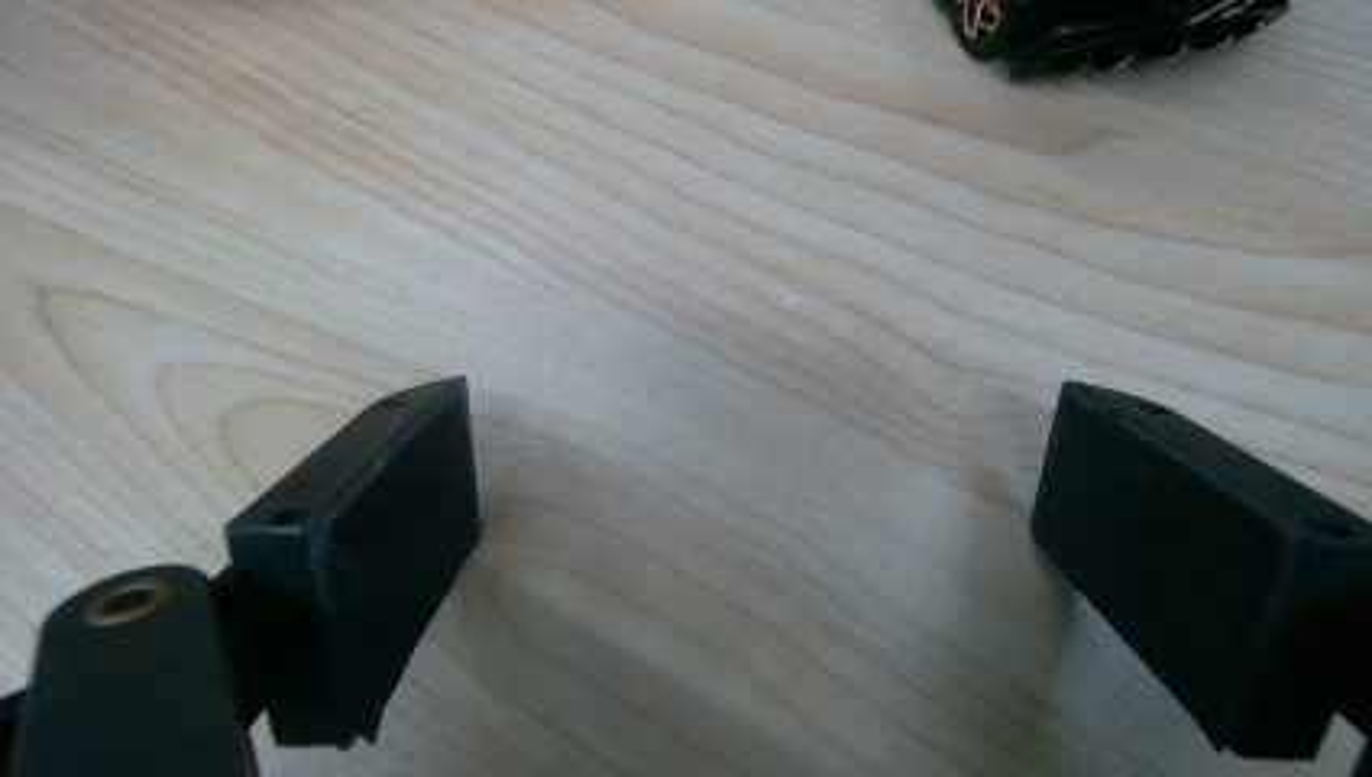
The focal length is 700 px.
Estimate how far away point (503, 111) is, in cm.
14.2
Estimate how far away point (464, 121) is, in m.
0.14
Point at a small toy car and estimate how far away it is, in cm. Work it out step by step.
Location: (1056, 37)
Endpoints: (959, 38), (1234, 38)
Apparent size = 1234 - 959 = 275 px
Physical size: about 5.2 cm
Depth = focal length * physical size / apparent size = 700 * 5.2 / 275 = 13.2 cm
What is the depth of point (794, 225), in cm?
12.7
